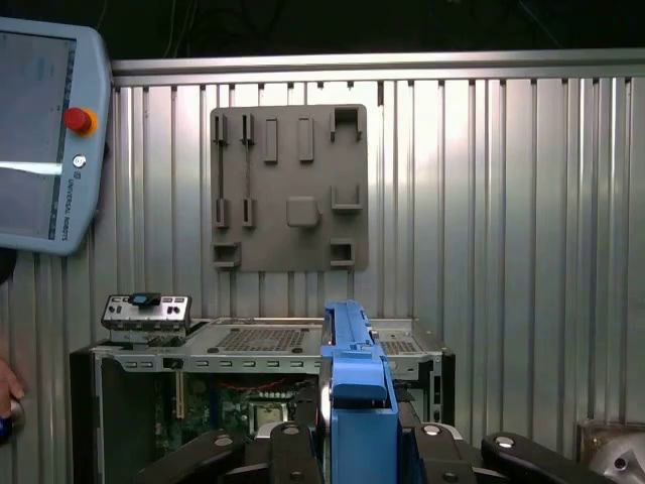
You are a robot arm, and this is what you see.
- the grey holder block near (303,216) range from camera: 0.386 m
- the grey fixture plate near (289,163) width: 0.203 m
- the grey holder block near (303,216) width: 0.031 m
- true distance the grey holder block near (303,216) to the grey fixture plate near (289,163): 0.158 m
